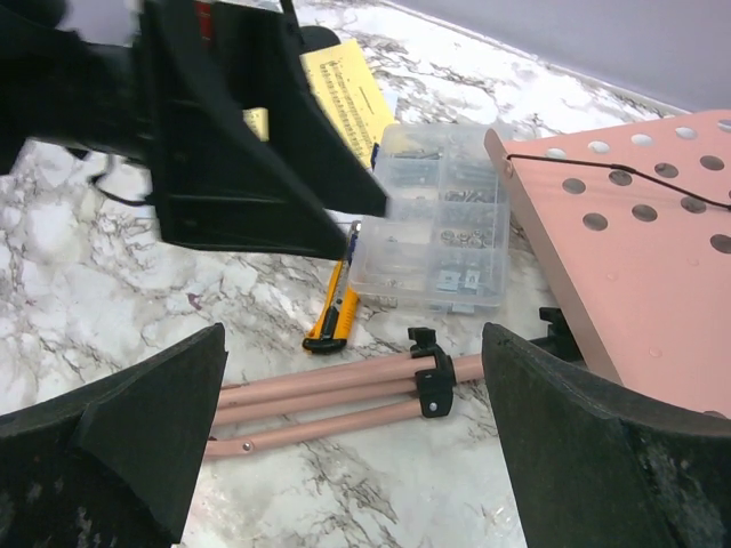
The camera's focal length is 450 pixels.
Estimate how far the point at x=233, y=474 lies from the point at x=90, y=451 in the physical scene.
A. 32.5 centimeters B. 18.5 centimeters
A
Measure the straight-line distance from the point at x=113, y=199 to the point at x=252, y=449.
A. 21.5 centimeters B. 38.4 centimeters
B
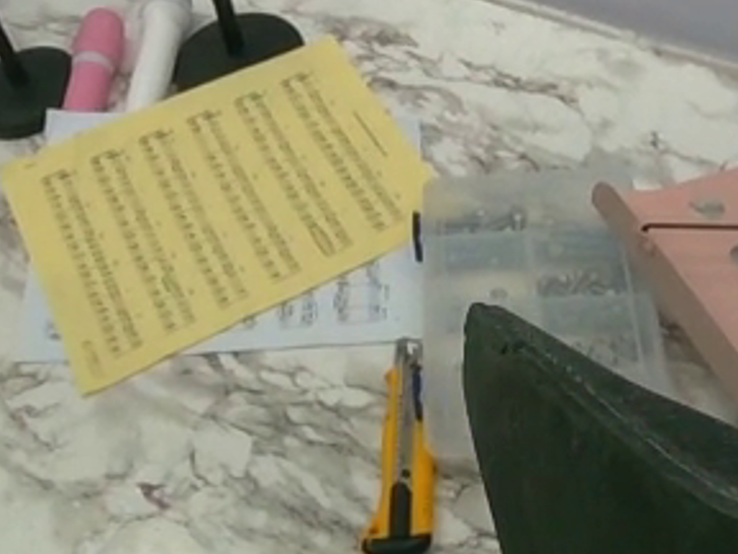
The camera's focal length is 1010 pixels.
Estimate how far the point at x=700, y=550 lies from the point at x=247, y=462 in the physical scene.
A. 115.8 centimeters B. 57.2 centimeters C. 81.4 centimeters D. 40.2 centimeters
B
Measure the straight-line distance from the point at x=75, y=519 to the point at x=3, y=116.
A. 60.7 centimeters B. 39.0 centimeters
B
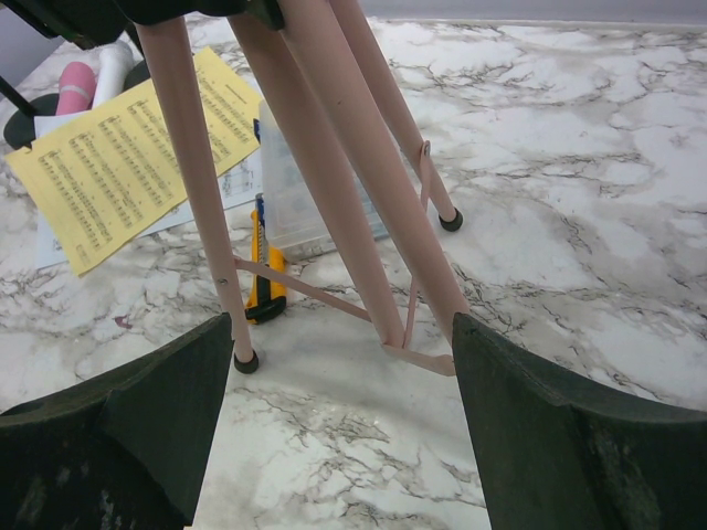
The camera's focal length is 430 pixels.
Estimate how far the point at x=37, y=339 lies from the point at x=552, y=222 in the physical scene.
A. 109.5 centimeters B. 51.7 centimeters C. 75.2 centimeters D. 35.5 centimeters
B
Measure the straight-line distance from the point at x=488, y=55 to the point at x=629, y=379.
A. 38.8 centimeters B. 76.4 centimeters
A
